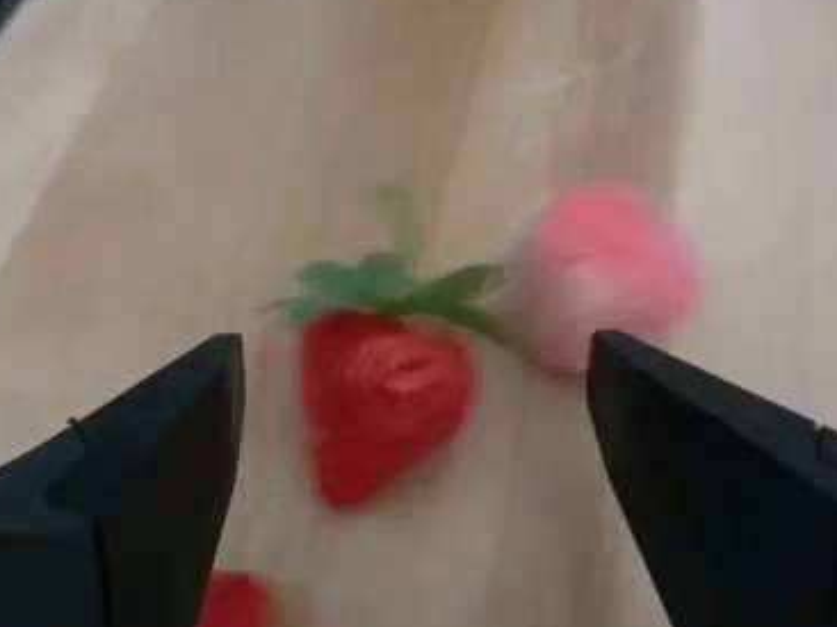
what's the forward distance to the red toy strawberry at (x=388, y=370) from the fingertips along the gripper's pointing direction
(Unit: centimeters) 1.4
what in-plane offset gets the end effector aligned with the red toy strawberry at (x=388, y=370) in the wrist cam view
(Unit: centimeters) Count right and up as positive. -0.3, -1.0
